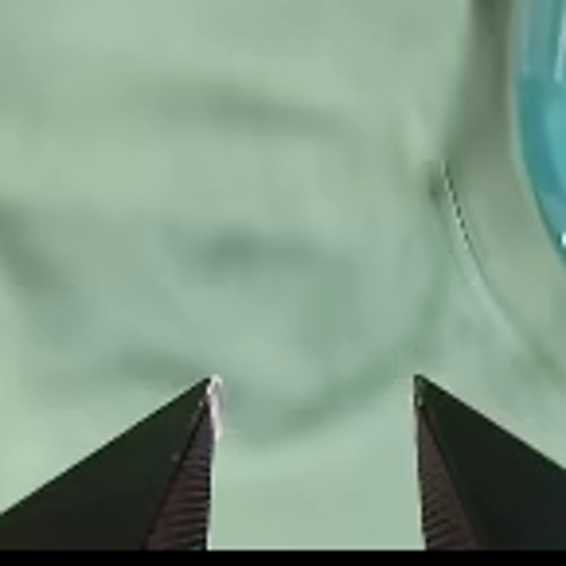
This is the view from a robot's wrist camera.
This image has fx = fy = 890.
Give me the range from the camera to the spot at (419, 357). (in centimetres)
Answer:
28.5
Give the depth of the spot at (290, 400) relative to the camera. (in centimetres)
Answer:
29.2
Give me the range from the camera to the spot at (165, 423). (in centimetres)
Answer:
14.3
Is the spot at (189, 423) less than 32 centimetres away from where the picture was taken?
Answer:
Yes.
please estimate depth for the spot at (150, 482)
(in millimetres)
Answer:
122
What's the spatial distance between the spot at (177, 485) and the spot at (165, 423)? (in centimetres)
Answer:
1.6
